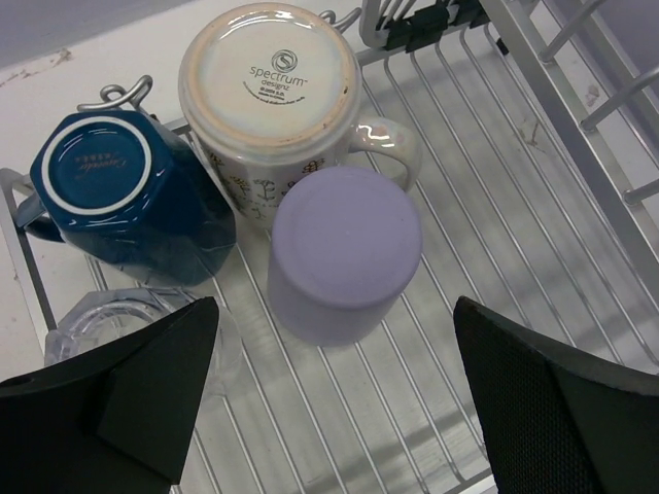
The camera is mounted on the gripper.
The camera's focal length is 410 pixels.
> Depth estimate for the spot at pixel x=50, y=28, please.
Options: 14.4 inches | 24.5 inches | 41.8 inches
14.4 inches
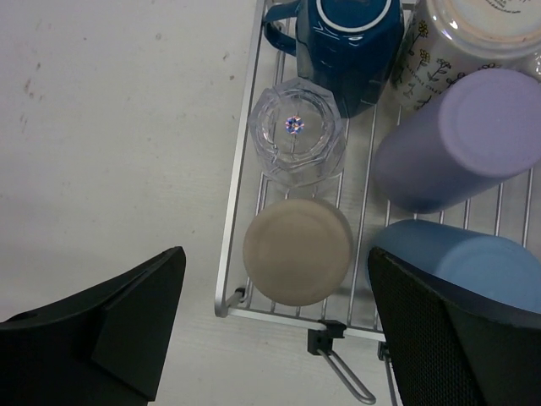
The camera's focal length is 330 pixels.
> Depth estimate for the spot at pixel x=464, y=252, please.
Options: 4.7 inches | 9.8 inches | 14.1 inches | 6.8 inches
6.8 inches
